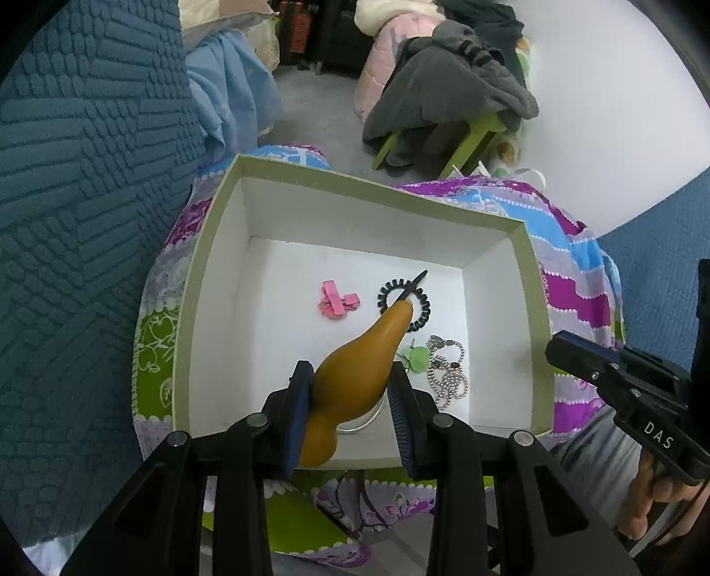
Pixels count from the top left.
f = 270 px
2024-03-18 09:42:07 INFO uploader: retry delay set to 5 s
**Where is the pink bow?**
The pink bow is inside the box, to the left of the black coiled ring.

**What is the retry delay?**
5 s

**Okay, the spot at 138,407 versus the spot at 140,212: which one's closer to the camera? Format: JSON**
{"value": "spot at 138,407"}

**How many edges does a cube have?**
12 edges

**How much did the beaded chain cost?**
The photo can't tell us that.

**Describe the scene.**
A black gripper holds an orange-brown gourd-shaped object over an open white box with a green rim. Inside the box are a few small items, including a pink bow, a black coiled ring and a silver beaded chain. The box rests on colorful patterned fabric, with textured blue material at the sides and a pile of clothes in the background.

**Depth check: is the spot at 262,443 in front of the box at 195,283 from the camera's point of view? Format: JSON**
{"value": true}

